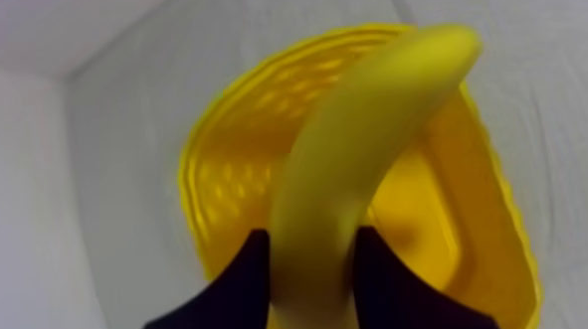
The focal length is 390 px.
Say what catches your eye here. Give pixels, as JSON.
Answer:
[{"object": "banana", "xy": [370, 127]}]

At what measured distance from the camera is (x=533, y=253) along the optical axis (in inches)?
10.35

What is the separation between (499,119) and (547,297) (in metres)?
0.156

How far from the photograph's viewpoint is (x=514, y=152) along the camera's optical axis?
0.275 m

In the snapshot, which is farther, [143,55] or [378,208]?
[143,55]

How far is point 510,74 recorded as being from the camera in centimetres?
27.7

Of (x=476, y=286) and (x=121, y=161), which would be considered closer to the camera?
(x=476, y=286)

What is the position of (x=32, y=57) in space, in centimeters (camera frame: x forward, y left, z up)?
(45.4, 38.6, 15.8)

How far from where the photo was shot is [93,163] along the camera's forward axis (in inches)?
18.24

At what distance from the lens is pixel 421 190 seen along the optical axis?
1.003ft

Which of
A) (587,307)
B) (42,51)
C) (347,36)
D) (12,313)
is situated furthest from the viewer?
(42,51)

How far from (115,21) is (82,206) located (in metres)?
0.255

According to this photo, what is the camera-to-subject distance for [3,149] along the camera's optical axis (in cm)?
42.3

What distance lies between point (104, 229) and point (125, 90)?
0.589 ft

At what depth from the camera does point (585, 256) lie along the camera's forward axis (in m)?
0.243

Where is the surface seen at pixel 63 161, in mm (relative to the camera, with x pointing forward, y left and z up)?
(493, 340, 5)

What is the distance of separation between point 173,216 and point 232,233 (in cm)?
14.8

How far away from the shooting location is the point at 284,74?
0.240 metres
